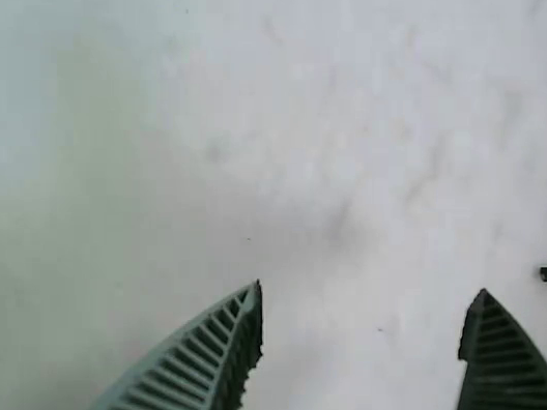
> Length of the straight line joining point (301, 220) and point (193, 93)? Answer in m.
0.057 m
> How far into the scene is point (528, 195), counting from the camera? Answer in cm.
15.1 cm
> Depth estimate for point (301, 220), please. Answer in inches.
6.1 in
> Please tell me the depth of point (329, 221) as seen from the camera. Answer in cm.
15.4 cm
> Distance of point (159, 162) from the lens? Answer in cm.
16.0 cm
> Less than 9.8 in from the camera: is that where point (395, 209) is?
Yes
